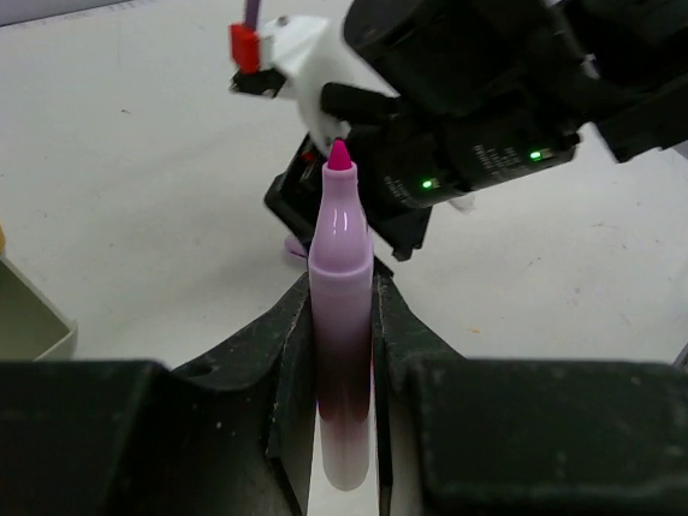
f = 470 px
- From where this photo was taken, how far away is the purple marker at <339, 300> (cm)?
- 10.5 cm
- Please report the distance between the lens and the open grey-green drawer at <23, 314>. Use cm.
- 27.6 cm
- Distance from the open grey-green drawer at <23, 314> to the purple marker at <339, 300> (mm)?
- 262 mm
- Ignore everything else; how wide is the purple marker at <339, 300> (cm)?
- 1.4 cm
